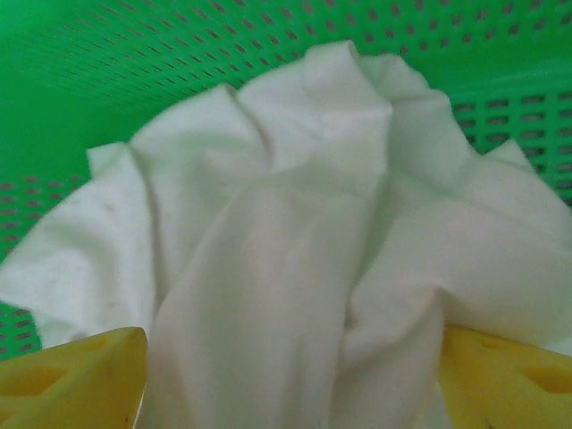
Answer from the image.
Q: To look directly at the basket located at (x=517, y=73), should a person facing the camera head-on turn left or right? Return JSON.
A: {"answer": "left"}
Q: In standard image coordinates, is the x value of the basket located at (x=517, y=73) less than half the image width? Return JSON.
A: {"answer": "no"}
